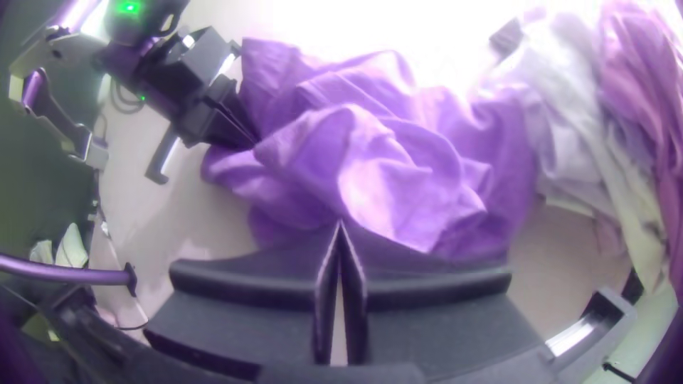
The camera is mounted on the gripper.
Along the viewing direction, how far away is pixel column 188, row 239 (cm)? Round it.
The camera is 26 cm from pixel column 188, row 239.
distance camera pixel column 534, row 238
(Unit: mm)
168 mm, roughly.
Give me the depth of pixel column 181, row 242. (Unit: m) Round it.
That's 0.26 m.
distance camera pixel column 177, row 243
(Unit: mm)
Estimated at 264 mm.
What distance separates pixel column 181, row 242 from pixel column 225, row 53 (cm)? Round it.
It's about 25 cm.
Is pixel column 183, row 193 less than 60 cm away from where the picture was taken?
yes
